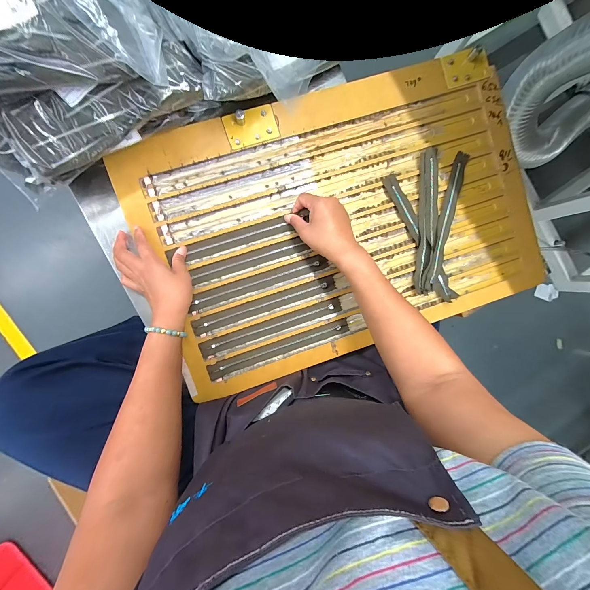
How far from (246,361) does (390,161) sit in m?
0.444

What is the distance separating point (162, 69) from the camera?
1.062 ft

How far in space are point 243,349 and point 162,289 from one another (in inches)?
6.42

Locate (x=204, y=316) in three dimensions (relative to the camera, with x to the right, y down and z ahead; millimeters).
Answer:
(-156, 36, 430)

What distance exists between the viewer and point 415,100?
45.4cm

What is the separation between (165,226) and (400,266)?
0.419 metres

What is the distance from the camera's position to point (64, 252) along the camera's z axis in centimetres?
114.6

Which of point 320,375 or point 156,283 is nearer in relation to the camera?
point 156,283

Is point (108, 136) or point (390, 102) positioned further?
point (390, 102)

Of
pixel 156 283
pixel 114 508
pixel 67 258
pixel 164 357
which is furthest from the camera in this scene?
pixel 67 258

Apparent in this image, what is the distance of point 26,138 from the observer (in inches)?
12.53

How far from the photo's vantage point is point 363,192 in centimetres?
45.5

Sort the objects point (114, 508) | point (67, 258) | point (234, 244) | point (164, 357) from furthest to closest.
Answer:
point (67, 258) → point (234, 244) → point (164, 357) → point (114, 508)

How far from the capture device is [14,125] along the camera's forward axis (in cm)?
31.0

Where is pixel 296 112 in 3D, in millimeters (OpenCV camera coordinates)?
(3, -312, 429)

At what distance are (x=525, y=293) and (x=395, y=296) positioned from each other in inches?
50.88

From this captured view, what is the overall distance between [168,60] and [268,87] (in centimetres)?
14.2

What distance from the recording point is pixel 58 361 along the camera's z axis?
0.356 m

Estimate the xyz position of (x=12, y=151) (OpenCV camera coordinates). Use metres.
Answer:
(-0.367, -0.187, 0.326)

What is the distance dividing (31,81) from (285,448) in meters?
0.487

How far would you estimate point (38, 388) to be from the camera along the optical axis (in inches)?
12.95

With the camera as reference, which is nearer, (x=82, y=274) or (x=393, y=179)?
(x=393, y=179)

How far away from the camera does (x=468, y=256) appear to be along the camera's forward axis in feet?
1.564
